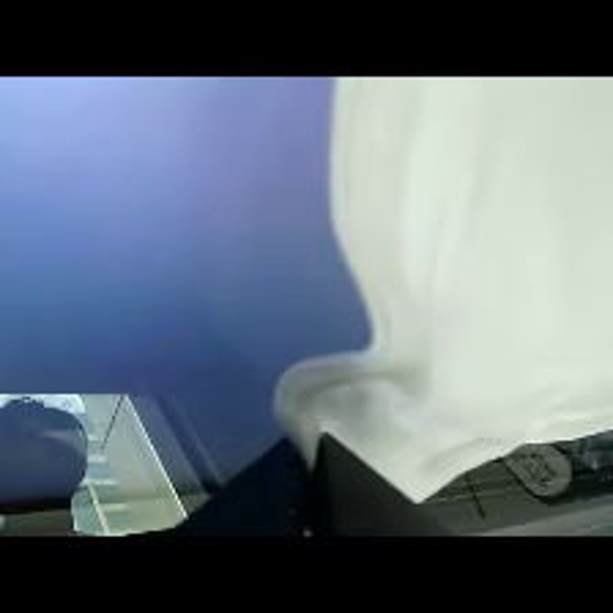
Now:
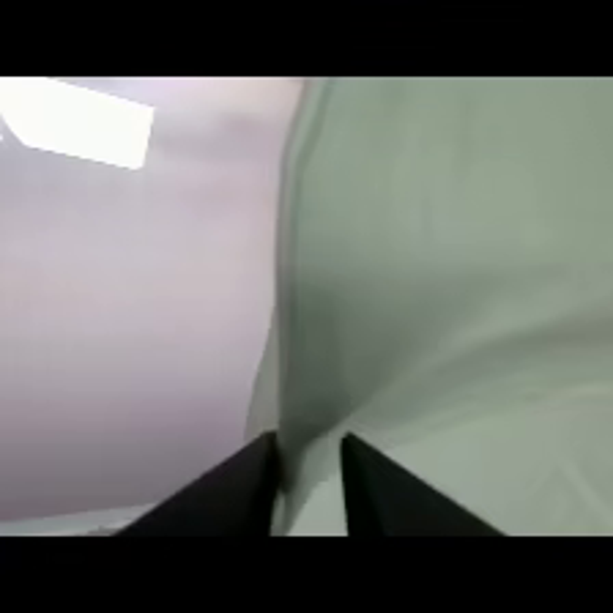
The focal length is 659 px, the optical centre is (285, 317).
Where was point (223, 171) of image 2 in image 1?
out of view
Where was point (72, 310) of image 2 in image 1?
out of view
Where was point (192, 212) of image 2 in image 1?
out of view
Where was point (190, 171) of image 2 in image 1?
out of view
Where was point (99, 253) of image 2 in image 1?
out of view
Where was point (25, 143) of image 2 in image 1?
out of view
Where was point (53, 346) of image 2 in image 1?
out of view
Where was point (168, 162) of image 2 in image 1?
out of view
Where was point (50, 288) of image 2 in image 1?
out of view
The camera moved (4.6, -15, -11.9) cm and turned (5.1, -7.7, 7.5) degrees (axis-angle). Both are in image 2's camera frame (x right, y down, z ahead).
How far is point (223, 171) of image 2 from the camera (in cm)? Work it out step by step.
Same point in image 1: out of view, so can't triangulate
Estimated depth ~ 17.8 cm
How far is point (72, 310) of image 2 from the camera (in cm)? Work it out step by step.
Same point in image 1: out of view, so can't triangulate
Estimated depth ~ 17.5 cm
